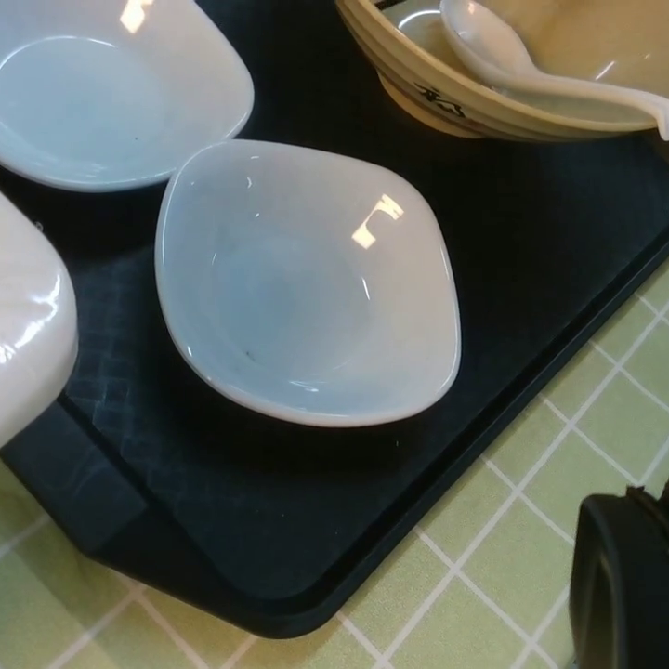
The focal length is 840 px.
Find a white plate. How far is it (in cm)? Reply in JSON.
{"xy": [307, 277], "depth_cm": 35.7}
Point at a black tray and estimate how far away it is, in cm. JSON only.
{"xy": [248, 509], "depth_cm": 30.8}
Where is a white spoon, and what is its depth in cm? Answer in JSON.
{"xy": [484, 40], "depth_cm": 44.1}
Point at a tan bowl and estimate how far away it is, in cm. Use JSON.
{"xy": [641, 45], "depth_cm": 44.1}
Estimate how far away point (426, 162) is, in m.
0.42
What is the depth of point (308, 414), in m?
0.30
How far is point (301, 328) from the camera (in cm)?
34.5
